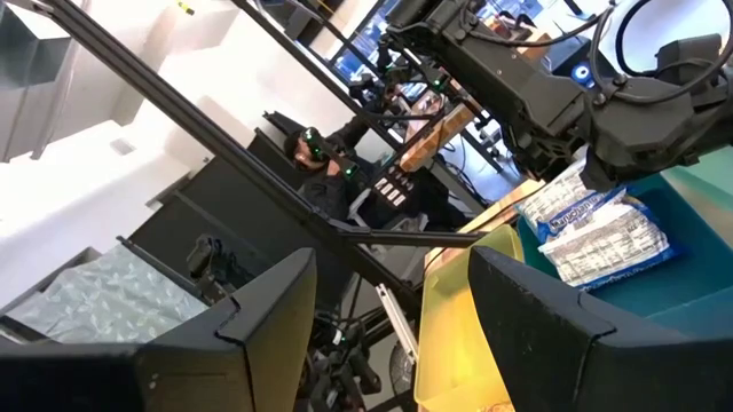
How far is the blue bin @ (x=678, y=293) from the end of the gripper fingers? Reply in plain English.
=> It's 42.1 cm.
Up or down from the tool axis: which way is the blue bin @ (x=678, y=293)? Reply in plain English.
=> It's down.
